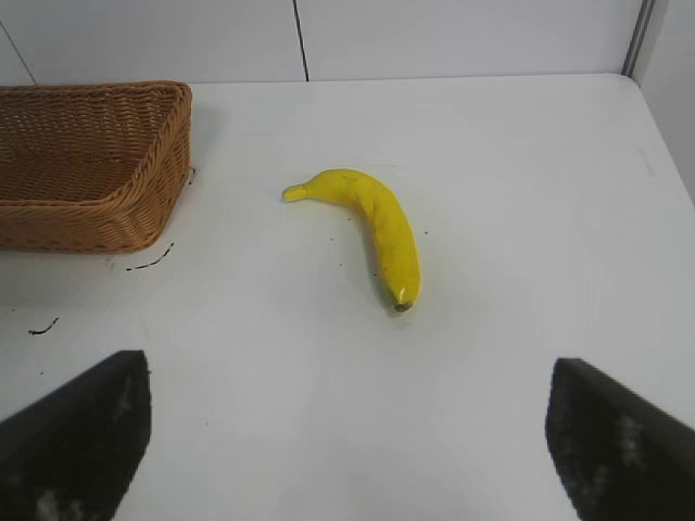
How far is point [277, 335] from the banana located at [375, 225]? (Unit: millimeters) Reply in plain English. The straight-line distance between point [277, 335] and the banana located at [375, 225] is 125mm.
What's the spatial distance between point [589, 76] and point [173, 219]? (Unit: millimeters) Reply in plain English. A string stretched from point [589, 76] to point [173, 219] would measure 510mm.
Between point [575, 204] and point [201, 131], what's the distance? (Unit: millimeters) Reply in plain English. The distance of point [575, 204] from point [201, 131] is about 415mm.
What is the distance between point [569, 409] and point [593, 418], measured point to point? (Unit: millimeters) Reply in plain English. The vector from point [569, 409] to point [593, 418] has a length of 9mm.
Is it more than 760mm from the camera to point [277, 335]? (yes/no) No.
How far is point [575, 204] from where the picture was taken? (Unit: millimeters) Reply in plain English. From the viewpoint of this photo, point [575, 204] is 519mm away.
